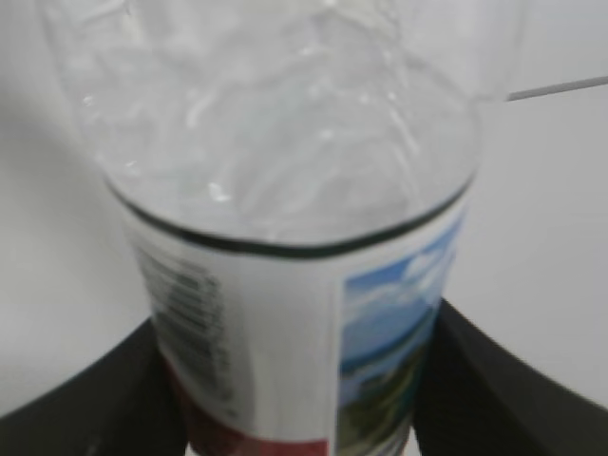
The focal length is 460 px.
Who's farther from the camera here, point (x=47, y=180) or point (x=529, y=375)?

Point (x=47, y=180) is further.

What's the distance to point (x=492, y=407) from the camera position?

Approximately 6.8 centimeters.

please estimate depth for point (x=77, y=116)

Approximately 22.1 centimeters.

How far off is point (x=47, y=180) from point (x=23, y=90)?

Roughly 3.9 centimeters in a straight line.

Guess how far point (x=49, y=83) is from the lens.

I'd estimate 21.1 centimeters.

Need depth of point (x=23, y=90) from the camera.

Its depth is about 19.9 centimeters.

